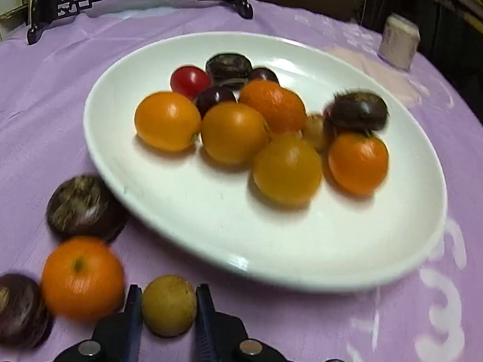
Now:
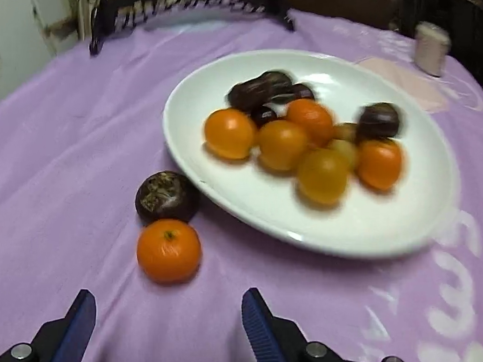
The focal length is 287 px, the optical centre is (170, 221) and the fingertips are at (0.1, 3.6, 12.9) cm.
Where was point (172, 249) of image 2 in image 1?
[81, 284]
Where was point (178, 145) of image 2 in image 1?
[99, 140]
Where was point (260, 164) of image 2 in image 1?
[206, 157]
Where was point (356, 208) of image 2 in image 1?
[327, 217]
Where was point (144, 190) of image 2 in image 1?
[55, 201]
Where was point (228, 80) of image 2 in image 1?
[173, 63]
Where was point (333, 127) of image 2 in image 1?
[301, 113]
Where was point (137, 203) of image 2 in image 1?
[48, 218]
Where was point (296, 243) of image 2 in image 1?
[250, 275]
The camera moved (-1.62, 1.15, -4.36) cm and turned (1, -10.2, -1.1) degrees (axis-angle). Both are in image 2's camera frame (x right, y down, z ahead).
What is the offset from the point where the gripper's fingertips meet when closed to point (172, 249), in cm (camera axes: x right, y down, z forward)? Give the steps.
Same point in image 1: (81, 284)
Lens distortion: small
With the camera's turn undone = (81, 284) rotated by (-1, 10.2, 1.1) degrees = (133, 286)
Parallax in x = 133 - 172 = -39 px
Pixels from centre = 133 - 170 = -37 px
Depth = (focal length * move right - pixels from centre * move ahead) / parallax = (287 * (-1.62) - (-37) * (-4.36)) / (-39) = (-464.94 - 161.32) / (-39) = -626.26 / (-39) = 16.1 cm
Right of the camera = (x - centre x) * depth / focal length = (172 - 170) * 16.1 / 287 = 0.1 cm
Down from the camera = (y - centre y) * depth / focal length = (249 - 221) * 16.1 / 287 = 1.6 cm
From the fingertips = (right, down, depth) - fingertips = (0.1, 1.6, 16.1) - (0.1, 3.6, 12.9) = (0.0, -2.0, 3.2) cm
If I closed now, would that point be between the fingertips? no
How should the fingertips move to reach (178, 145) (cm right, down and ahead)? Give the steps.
Same point in image 1: (99, 140)
Lens distortion: too large to triangulate
Depth by eye ≈ 19.4 cm
Right of the camera ≈ 0.5 cm
Down from the camera ≈ -5.3 cm
From the fingertips = (right, down, depth) - fingertips = (0.5, -5.3, 19.4) - (0.1, 3.6, 12.9) = (0.4, -8.9, 6.5) cm
If I closed now, would that point be between the fingertips? no
